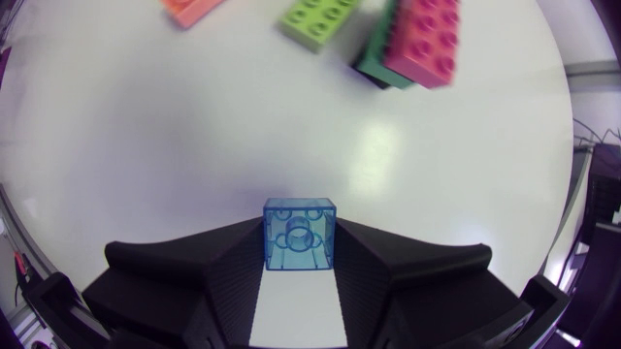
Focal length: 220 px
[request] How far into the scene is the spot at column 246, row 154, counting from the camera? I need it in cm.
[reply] ~14.0 centimetres.
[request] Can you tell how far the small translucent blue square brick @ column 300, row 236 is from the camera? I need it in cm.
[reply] ~9.7 centimetres.
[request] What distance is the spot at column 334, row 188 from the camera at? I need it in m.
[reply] ~0.147 metres.
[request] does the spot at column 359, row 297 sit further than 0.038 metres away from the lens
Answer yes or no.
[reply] Yes.
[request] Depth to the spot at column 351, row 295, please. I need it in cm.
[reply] ~6.9 centimetres.
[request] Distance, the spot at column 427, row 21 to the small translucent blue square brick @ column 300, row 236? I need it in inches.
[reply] ~4.7 inches.
